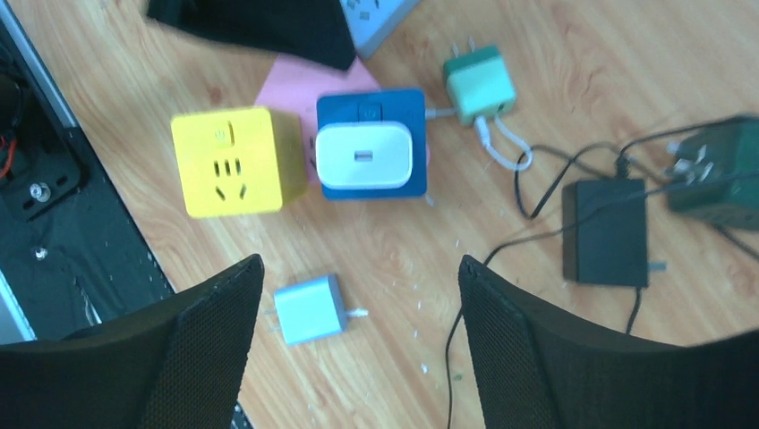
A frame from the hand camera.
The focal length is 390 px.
(1) To centre the yellow cube at (238,147) in a zoomed-in view, which direction should the image itself be dragged, left or right?
Solution: right
(2) Tallying items from right to left across the image, does the yellow cube at (238,147) get tallied before the plug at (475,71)?
Solution: no
(3) If depth keying removed only the more distant of the white charger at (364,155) and the plug, would the plug stay in the picture?
Solution: no
